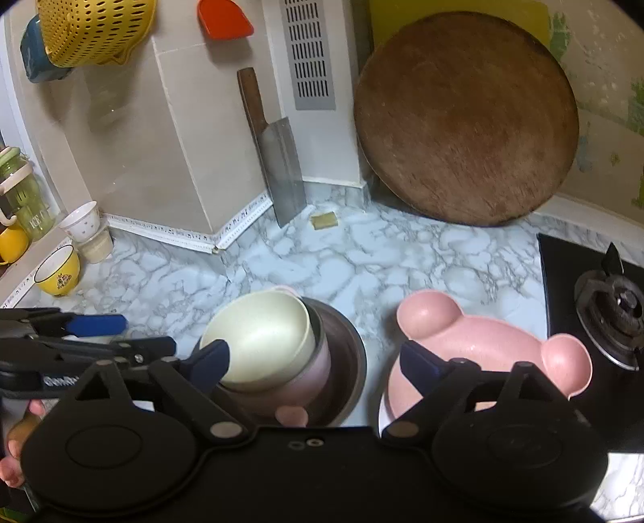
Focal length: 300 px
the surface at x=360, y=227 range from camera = 522 millimeters
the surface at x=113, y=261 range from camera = 564 millimeters
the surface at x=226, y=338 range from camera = 293 millimeters
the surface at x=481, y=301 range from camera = 366 millimeters
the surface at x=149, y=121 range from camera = 324 millimeters
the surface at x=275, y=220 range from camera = 546 millimeters
